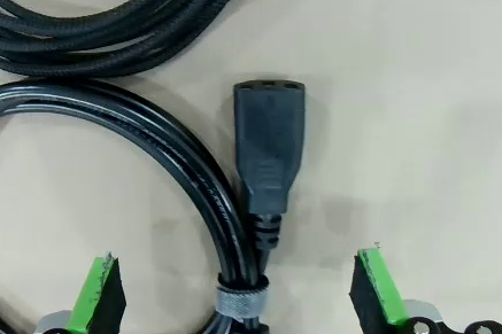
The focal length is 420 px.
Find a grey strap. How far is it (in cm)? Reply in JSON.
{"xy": [242, 301], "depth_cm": 14.1}
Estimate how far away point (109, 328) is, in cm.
11.6
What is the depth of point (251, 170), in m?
0.13
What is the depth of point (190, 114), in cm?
14.4
